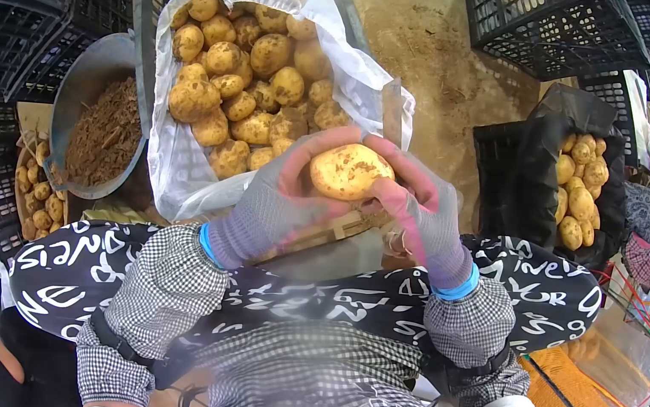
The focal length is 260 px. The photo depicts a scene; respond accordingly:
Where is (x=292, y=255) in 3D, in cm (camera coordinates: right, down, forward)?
(-5.7, 9.3, 46.2)

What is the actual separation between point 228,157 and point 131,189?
1.250ft

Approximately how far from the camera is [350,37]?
321 mm

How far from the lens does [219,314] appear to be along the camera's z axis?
0.299 m

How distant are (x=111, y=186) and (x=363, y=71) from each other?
0.557 meters

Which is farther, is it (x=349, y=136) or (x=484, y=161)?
(x=484, y=161)

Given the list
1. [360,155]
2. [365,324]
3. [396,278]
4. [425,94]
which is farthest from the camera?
[425,94]

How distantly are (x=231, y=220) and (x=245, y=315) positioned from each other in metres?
0.156

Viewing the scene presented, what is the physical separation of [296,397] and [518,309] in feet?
0.987

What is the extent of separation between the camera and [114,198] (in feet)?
1.754

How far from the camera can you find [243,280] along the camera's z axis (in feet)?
1.163

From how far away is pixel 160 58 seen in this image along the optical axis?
12.67 inches

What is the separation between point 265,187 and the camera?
0.220 m

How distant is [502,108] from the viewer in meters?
0.653

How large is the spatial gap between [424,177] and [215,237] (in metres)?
0.193

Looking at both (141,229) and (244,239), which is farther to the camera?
(141,229)

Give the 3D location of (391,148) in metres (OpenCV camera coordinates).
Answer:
(0.063, -0.053, 0.241)

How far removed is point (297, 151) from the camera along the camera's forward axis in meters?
0.218

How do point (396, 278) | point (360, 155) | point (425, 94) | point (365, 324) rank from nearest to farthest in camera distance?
point (360, 155), point (365, 324), point (396, 278), point (425, 94)

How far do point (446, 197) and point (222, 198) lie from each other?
0.873ft

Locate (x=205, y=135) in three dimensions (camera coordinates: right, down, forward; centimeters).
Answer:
(-22.0, -13.0, 44.1)

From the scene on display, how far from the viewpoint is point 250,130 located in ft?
1.700
